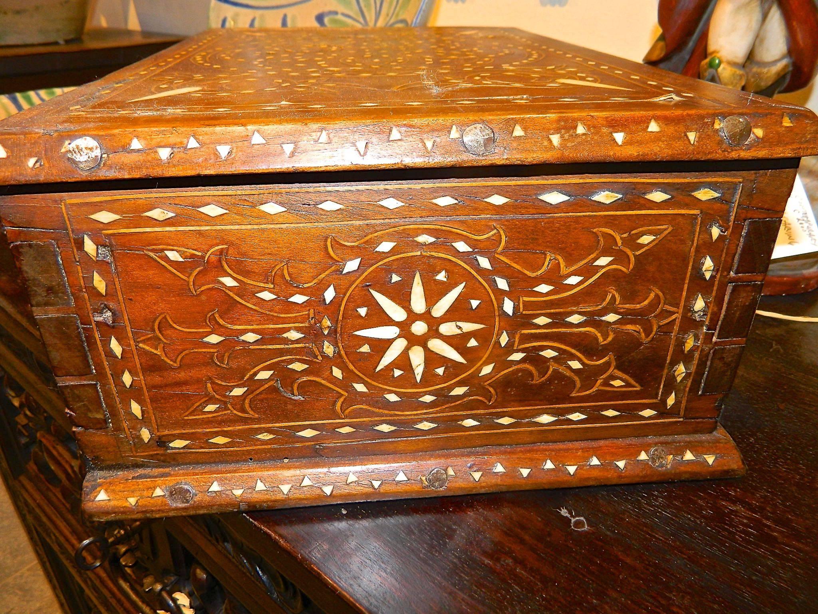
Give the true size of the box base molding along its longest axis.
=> Roughly 34cm.
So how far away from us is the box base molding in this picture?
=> Roughly 39cm.
